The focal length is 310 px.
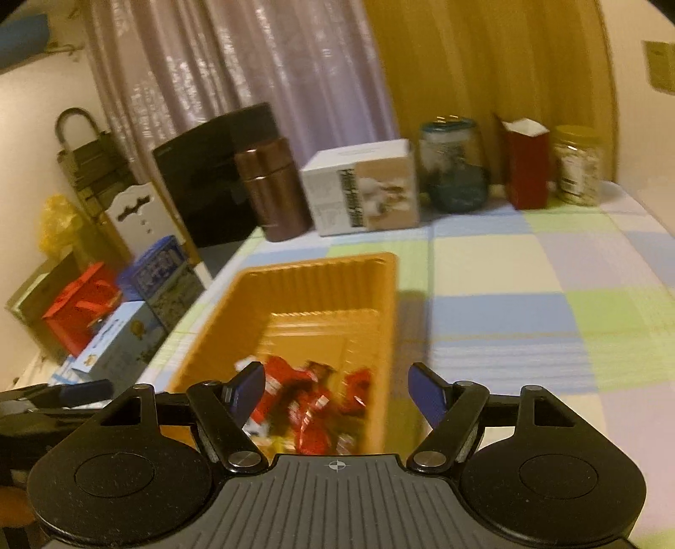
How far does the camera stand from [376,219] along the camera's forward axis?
533mm

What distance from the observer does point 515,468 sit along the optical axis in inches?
1.93

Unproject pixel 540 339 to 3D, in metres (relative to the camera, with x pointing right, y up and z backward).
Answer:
(0.212, -0.049, -0.274)

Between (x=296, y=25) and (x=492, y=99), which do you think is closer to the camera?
(x=492, y=99)

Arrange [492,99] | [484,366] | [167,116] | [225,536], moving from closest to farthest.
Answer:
[225,536] < [484,366] < [492,99] < [167,116]

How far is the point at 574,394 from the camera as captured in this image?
21.3 centimetres

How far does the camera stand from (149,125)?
1512mm

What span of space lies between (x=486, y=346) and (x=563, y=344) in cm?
8.6

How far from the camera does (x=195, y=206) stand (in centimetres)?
89.2

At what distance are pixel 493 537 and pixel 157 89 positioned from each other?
207.4 cm

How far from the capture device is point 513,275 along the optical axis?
36.1cm

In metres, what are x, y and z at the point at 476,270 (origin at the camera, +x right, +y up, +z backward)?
(0.189, 0.029, -0.393)

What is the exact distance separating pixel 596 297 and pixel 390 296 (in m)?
0.261

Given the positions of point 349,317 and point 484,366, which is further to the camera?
point 349,317

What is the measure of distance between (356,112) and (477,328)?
4.271ft

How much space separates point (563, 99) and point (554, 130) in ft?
0.344

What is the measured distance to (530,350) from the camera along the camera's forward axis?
27.0 cm

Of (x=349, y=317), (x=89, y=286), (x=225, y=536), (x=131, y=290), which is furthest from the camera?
(x=89, y=286)

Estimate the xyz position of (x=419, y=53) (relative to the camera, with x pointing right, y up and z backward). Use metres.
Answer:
(0.159, 0.447, -0.454)

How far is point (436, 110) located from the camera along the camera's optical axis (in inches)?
20.44

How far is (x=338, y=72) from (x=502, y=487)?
1529mm

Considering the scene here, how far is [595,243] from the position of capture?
1.157 ft

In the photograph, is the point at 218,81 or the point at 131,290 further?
the point at 218,81
